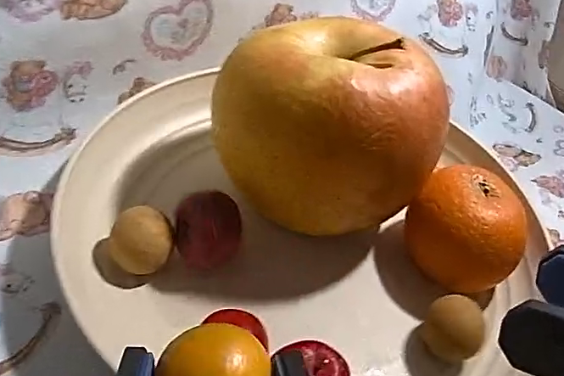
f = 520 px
To push the small yellow fruit at (141, 242) toward the tangerine at (466, 231), which side of the small yellow fruit at (141, 242) does my hand go on, right or left, from the camera's view?
A. right
B. left
B
To retreat from the tangerine at (466, 231), should a gripper at the image's centre head right or left in the picture?
A. left
B. right
A
If something struck the small yellow fruit at (141, 242) on its left as seen in the photo, would the small yellow fruit at (141, 242) move toward the middle or the edge of the frame?
A. the middle
B. the edge
A
